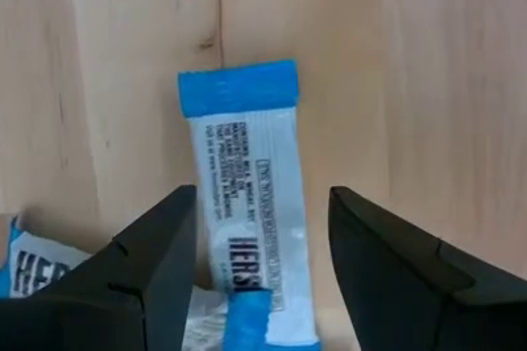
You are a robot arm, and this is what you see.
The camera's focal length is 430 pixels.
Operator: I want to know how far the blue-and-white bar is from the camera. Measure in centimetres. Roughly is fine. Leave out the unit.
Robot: 12
